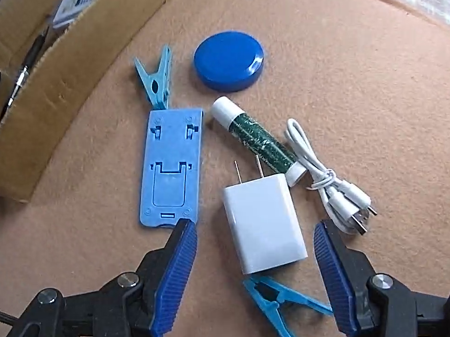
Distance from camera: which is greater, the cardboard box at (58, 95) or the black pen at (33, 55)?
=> the black pen
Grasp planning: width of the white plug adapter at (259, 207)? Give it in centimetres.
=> 3.3 cm
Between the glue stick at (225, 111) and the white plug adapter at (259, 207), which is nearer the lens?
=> the white plug adapter
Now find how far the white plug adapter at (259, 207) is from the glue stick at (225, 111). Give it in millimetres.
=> 64 mm
